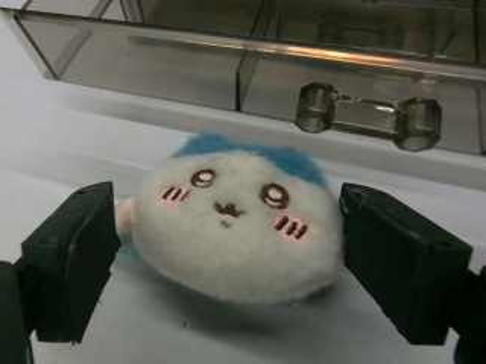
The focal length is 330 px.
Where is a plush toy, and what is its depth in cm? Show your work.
Pixel: (233, 228)
Edge pixels: (131, 201), (342, 239)
Apparent size = sqrt((342 - 131)^2 + (239 - 201)^2) = 214 px
True size ≈ 5.4 cm
Distance = focal length * true size / apparent size = 330 * 5.4 / 214 = 8.3 cm
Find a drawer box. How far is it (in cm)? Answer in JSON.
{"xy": [299, 69], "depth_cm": 8.6}
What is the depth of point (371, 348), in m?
0.098
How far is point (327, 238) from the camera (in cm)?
8.0
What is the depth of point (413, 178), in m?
0.127
